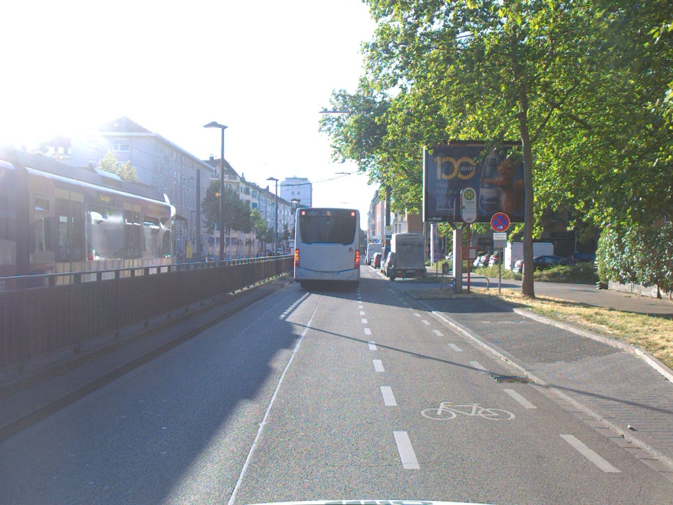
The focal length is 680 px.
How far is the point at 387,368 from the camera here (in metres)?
8.97

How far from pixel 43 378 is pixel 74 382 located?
316 millimetres

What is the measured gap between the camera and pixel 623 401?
276 inches

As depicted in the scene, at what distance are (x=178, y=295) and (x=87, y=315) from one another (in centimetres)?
455

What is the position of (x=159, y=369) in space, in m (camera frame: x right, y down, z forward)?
(-2.25, 1.41, 8.63)

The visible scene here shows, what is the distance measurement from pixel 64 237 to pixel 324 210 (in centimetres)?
1253

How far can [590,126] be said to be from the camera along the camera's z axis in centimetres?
2546

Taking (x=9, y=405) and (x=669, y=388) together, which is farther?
(x=669, y=388)

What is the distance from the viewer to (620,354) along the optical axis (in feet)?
33.0

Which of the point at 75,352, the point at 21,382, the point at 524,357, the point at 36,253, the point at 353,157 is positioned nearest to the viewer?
the point at 21,382

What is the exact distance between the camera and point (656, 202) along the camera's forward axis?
18789 millimetres

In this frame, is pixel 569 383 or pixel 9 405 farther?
pixel 569 383

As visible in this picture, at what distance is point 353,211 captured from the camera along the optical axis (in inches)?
1005

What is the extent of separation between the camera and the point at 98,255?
16.1 metres

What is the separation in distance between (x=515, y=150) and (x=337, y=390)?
62.0 feet

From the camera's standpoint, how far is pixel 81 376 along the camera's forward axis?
749 cm

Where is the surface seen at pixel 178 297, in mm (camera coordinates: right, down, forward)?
(-3027, 826, 13106)

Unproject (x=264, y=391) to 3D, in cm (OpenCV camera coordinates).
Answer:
(-78, 144, 740)

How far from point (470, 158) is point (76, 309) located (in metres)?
18.8

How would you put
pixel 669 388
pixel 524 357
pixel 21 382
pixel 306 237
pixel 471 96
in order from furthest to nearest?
pixel 306 237
pixel 471 96
pixel 524 357
pixel 669 388
pixel 21 382

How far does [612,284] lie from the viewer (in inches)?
1060

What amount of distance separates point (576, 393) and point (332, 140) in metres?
49.4

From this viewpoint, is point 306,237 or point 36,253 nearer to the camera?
point 36,253
